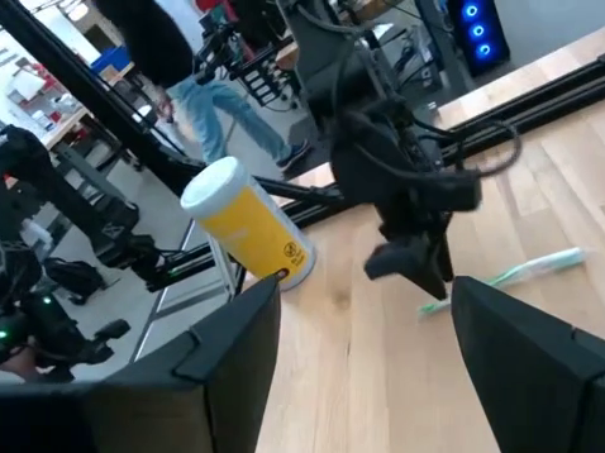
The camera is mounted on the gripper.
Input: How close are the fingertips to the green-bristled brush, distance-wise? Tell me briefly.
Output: Roughly 415 mm.
